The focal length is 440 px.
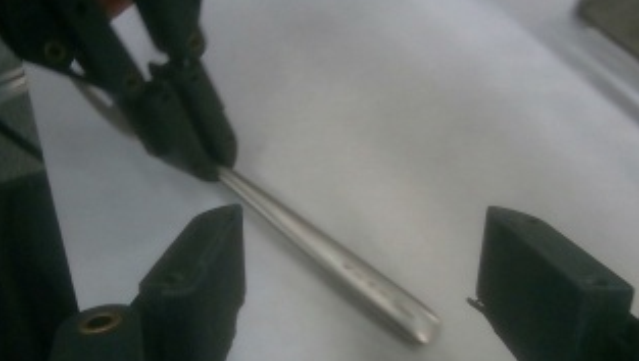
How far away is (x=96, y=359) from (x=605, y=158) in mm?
186

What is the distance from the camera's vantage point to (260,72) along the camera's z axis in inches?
8.40

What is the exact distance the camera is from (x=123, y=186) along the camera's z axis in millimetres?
187

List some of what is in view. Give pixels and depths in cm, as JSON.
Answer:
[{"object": "metal handle", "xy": [329, 258], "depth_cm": 16.0}, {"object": "white worktop", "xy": [462, 115], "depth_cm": 19.0}]

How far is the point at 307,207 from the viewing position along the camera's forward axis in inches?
6.84

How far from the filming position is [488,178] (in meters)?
0.17

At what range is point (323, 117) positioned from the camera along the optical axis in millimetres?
196

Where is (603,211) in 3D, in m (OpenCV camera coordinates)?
(0.105, 0.011, 0.162)

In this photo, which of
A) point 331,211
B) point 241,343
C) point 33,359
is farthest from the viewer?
point 33,359

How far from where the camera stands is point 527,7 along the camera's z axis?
0.720 feet

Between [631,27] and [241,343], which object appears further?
[631,27]

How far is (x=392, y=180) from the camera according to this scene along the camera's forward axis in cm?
17.6

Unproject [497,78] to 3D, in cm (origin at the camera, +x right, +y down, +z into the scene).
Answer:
(7.9, -4.5, 19.9)

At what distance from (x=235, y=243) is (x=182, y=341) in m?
0.03

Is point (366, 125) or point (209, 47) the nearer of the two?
point (366, 125)

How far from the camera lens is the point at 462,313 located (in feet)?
0.48

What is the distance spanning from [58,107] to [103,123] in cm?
2.9

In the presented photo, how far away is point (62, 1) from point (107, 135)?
93mm
